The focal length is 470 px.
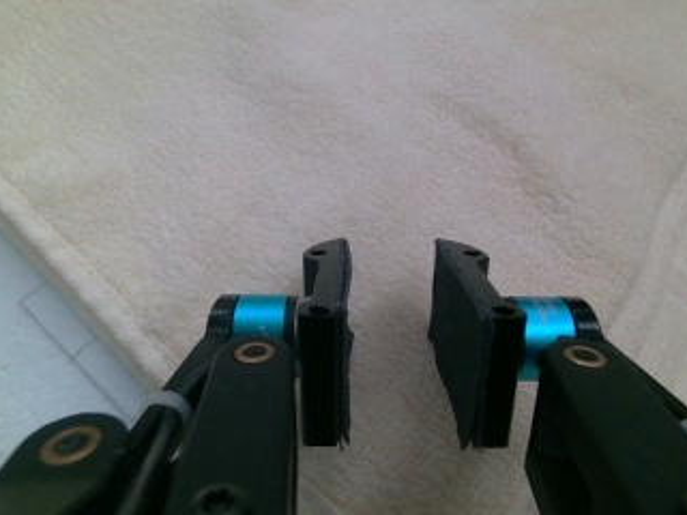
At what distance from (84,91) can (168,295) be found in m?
0.089

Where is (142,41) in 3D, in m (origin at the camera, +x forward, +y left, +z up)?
(0.165, 0.071, 0.077)

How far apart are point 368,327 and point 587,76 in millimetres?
141

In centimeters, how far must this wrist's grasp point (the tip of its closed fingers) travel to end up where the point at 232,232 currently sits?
4.1

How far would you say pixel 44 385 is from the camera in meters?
0.111

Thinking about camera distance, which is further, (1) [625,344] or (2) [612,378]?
(1) [625,344]

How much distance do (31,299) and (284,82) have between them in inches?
4.00

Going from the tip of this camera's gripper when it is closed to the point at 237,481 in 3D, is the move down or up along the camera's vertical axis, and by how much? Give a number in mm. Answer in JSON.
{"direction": "down", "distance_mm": 16}

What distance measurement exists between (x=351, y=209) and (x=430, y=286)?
3.1cm

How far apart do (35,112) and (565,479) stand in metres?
0.168

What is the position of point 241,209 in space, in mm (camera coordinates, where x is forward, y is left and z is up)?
(123, 27, 13)

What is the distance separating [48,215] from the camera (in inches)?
4.66

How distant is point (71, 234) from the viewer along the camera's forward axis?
0.377 feet

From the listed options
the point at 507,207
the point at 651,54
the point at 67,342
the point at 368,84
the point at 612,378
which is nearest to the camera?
the point at 612,378

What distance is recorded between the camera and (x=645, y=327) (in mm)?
124

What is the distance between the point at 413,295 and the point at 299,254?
0.107 ft

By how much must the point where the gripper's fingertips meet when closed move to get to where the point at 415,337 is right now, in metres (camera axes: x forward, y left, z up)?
(0.006, -0.008, -0.013)

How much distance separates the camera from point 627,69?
18.5 centimetres

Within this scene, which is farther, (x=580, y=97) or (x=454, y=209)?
(x=580, y=97)

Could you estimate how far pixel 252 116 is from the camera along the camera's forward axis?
15.3cm

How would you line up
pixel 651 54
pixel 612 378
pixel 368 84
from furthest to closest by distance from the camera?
pixel 651 54, pixel 368 84, pixel 612 378

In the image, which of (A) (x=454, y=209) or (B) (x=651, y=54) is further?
(B) (x=651, y=54)

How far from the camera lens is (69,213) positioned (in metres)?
0.120

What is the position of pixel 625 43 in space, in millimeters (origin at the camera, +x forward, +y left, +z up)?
(195, -119, 90)

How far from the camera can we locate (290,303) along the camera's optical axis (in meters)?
0.082

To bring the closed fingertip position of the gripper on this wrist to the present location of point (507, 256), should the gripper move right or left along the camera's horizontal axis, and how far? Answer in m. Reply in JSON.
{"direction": "right", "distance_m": 0.036}

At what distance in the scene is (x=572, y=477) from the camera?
0.066m
